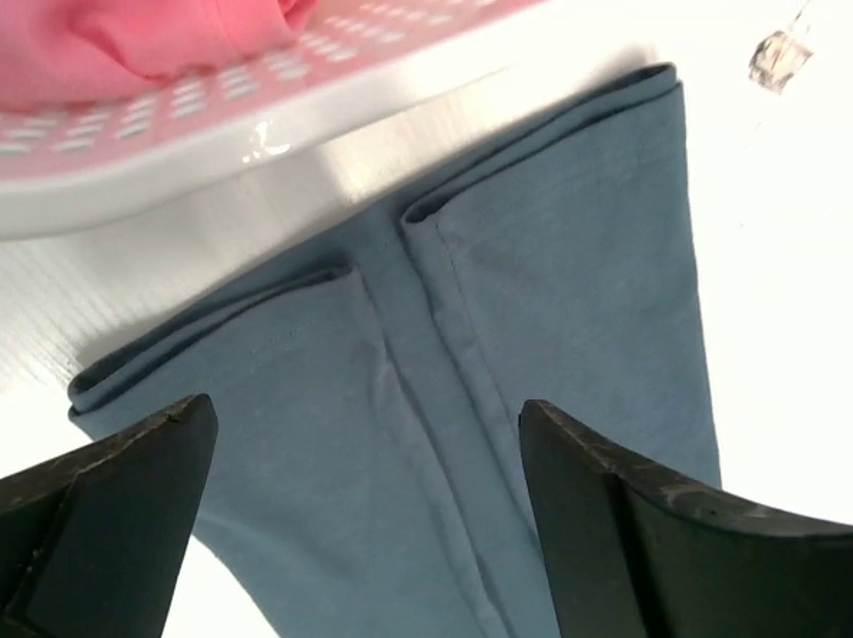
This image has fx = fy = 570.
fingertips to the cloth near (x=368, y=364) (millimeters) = 83
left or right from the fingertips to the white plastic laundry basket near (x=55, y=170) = left
